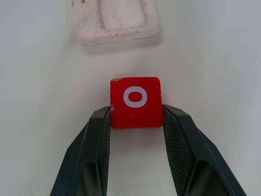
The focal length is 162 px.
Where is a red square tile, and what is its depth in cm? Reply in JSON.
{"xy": [135, 102], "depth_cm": 9.6}
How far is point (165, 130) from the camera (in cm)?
9.1
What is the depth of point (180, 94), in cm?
12.2
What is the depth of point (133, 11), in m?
0.128
